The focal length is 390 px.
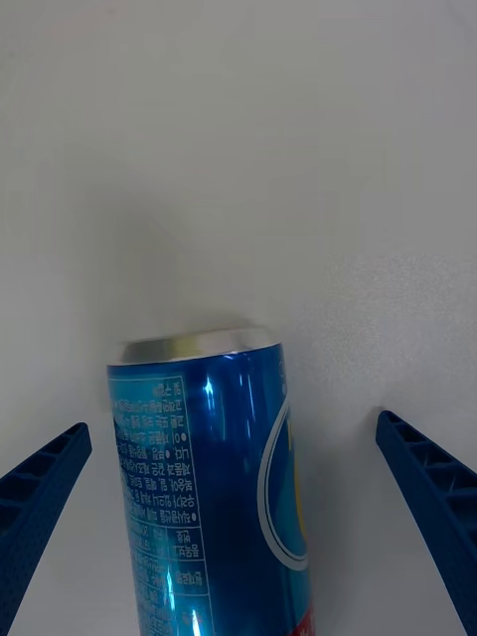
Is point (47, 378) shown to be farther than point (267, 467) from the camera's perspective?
Yes

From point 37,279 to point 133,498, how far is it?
0.312ft

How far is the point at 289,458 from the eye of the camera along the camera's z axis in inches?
4.23

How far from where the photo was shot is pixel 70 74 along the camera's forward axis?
15.2cm

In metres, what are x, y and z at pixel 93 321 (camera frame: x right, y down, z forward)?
(-0.055, 0.000, 0.150)

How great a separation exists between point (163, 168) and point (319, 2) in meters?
0.082

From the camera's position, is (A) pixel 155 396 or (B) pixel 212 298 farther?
(B) pixel 212 298

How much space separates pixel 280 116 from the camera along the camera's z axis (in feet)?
0.466

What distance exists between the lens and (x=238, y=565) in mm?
97

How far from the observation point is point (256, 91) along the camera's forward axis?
0.470ft

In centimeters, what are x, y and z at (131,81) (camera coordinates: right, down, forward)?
(-4.1, -9.2, 14.9)

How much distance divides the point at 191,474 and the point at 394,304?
0.089m

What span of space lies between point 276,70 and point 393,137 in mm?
49

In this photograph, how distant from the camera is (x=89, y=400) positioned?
150mm

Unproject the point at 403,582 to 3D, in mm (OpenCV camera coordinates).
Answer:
(58, 91, 134)

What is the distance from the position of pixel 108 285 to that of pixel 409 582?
0.151 meters

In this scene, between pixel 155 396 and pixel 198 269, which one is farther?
pixel 198 269

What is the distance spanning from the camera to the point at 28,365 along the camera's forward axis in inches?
6.04

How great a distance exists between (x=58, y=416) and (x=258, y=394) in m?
0.094

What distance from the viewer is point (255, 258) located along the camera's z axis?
0.468 ft

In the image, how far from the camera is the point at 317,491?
0.139 meters
